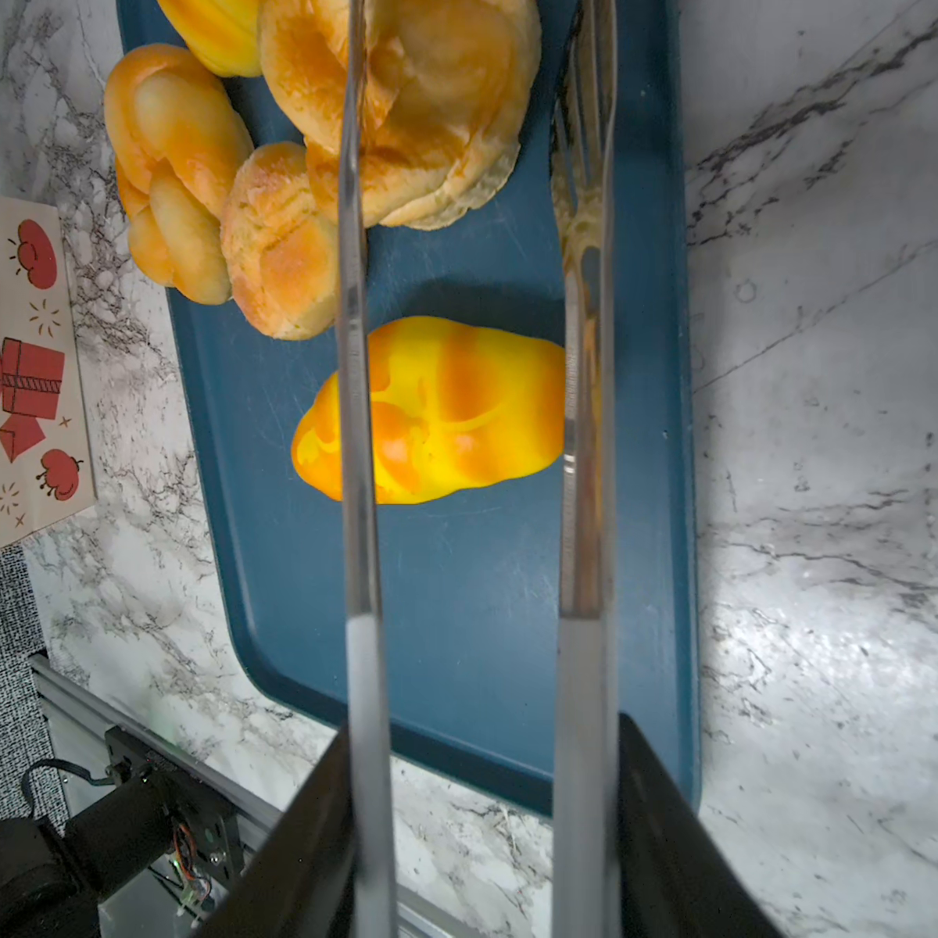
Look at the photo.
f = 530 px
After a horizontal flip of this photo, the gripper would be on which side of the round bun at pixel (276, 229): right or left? left
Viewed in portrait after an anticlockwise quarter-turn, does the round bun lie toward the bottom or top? bottom
